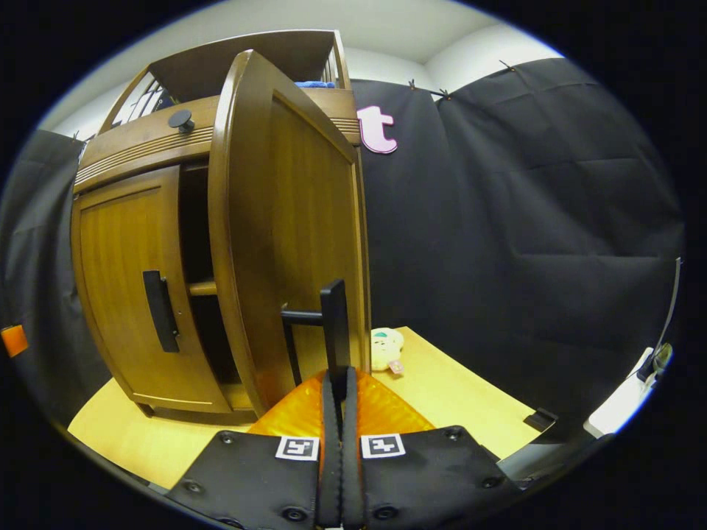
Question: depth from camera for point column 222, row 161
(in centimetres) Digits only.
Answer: 10

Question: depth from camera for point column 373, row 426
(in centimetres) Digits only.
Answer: 7

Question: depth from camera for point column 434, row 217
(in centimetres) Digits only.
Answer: 100

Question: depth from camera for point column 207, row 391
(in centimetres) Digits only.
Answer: 33

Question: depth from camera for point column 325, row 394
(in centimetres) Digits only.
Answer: 10

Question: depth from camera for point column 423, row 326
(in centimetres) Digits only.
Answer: 106

